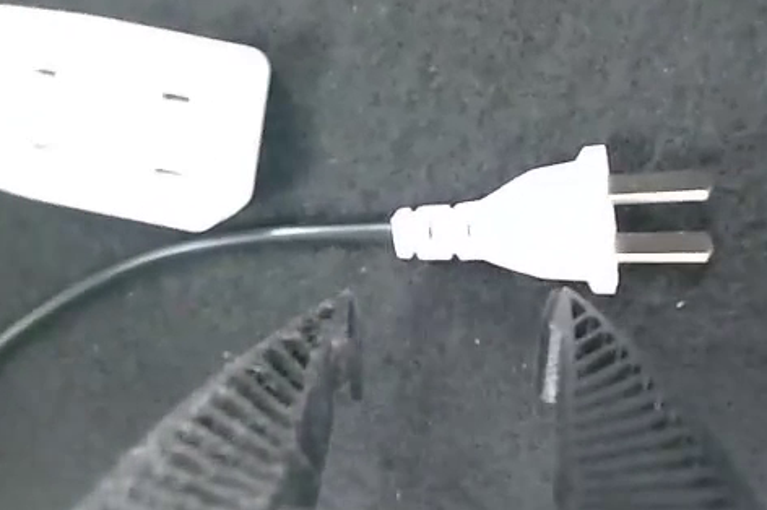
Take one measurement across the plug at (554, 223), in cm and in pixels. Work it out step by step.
Physical size ≈ 2.0 cm
Endpoints: (544, 278), (565, 163)
Size in pixels = sqrt((565 - 544)^2 + (278 - 163)^2) = 117 px
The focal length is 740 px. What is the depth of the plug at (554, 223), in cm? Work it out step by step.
Depth = focal length * physical size / size in pixels = 740 * 2.0 / 117 = 12.6 cm
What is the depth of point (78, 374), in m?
0.15
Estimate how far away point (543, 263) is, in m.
0.13
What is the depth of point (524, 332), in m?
0.14
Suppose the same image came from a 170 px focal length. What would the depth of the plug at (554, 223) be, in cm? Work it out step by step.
Depth = focal length * physical size / size in pixels = 170 * 2.0 / 117 = 2.9 cm
